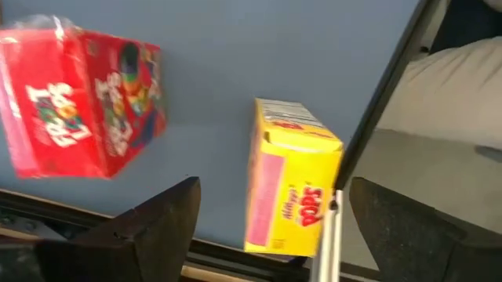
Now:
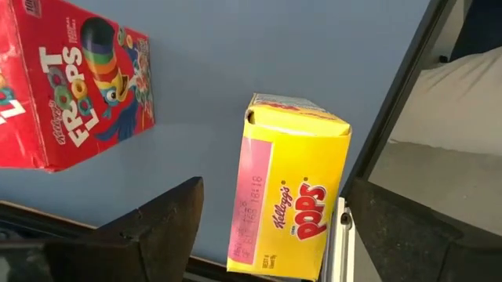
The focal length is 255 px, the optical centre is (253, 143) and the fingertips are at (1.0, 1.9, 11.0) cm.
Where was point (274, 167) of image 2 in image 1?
[285, 174]
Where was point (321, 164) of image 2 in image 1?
[320, 172]
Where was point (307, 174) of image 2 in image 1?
[309, 179]
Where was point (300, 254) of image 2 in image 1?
[302, 238]
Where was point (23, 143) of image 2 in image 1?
[87, 158]
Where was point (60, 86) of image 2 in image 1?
[108, 107]
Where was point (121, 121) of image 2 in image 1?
[146, 128]
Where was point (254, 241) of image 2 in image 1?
[267, 229]
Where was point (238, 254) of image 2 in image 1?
[254, 239]
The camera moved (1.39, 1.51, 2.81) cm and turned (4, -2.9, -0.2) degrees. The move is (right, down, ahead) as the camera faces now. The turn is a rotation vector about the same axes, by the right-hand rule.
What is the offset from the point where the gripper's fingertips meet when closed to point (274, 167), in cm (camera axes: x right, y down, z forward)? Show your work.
Match in image 1: (285, 174)
Lens distortion: small
Without the rotation = (285, 174) rotated by (-4, 2.9, 0.2) degrees = (298, 193)
Disparity in y = 193 - 167 = 26 px
Pixels from centre = 193 - 143 = 50 px
Depth = (focal length * move down - pixels from centre * move ahead) / disparity = (255 * 1.51 - 50 * 2.81) / 26 = (385.05 - 140.5) / 26 = 244.55 / 26 = 9.4 cm
Right of the camera = (x - centre x) * depth / focal length = (274 - 253) * 9.4 / 255 = 0.8 cm
Down from the camera = (y - centre y) * depth / focal length = (167 - 143) * 9.4 / 255 = 0.9 cm
From the fingertips = (right, down, depth) - fingertips = (0.8, 0.9, 9.4) - (1.0, 1.9, 11.0) = (-0.2, -1.0, -1.6) cm
Between the fingers? maybe
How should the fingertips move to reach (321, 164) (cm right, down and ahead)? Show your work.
Match in image 1: (320, 172)
Lens distortion: small
Without the rotation = (320, 172) rotated by (-4, 2.9, 0.2) degrees = (335, 191)
Disparity in y = 191 - 164 = 27 px
Pixels from centre = 191 - 143 = 48 px
Depth = (focal length * move down - pixels from centre * move ahead) / disparity = (255 * 1.51 - 48 * 2.81) / 27 = (385.05 - 134.88) / 27 = 250.17 / 27 = 9.3 cm
Right of the camera = (x - centre x) * depth / focal length = (321 - 253) * 9.3 / 255 = 2.5 cm
Down from the camera = (y - centre y) * depth / focal length = (164 - 143) * 9.3 / 255 = 0.8 cm
From the fingertips = (right, down, depth) - fingertips = (2.5, 0.8, 9.3) - (1.0, 1.9, 11.0) = (1.5, -1.1, -1.7) cm
Between the fingers? maybe
